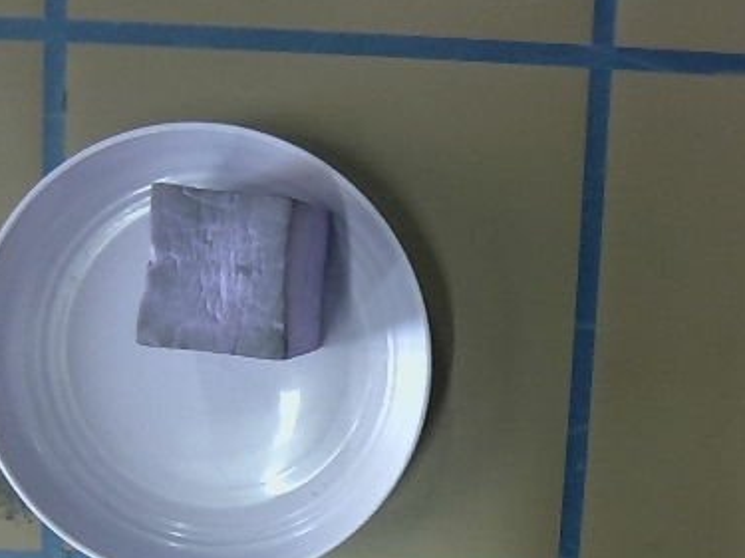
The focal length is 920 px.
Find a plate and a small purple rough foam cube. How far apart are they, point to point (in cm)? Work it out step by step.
Plate: at (205, 469), depth ≈ 42.1 cm
Small purple rough foam cube: at (235, 275), depth ≈ 34.7 cm
Difference across the image ≈ 8.6 cm
Depth difference = 42.1 − 34.7 = 7.4 cm
Total distance = √(difference across the image² + depth difference²) = √(8.6² + 7.4²) = 11.3 cm
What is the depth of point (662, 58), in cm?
40.2
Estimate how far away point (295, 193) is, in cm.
39.9
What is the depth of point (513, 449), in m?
0.421
